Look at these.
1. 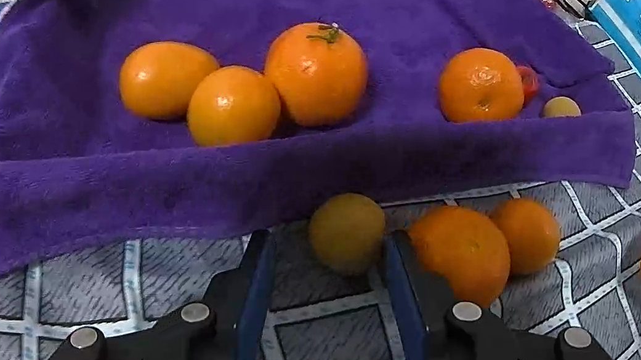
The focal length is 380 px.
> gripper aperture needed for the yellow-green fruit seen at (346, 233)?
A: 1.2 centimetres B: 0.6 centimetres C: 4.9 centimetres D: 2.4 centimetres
D
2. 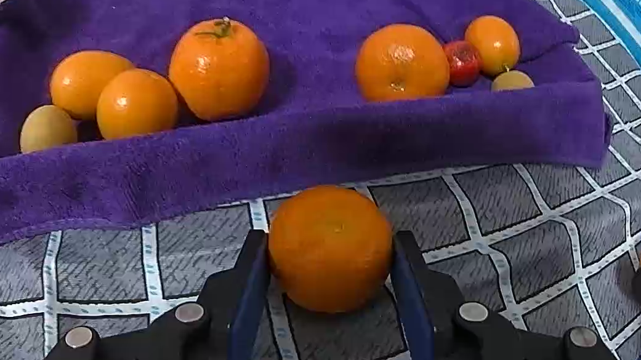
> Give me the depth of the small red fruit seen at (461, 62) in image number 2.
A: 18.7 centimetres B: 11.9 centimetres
A
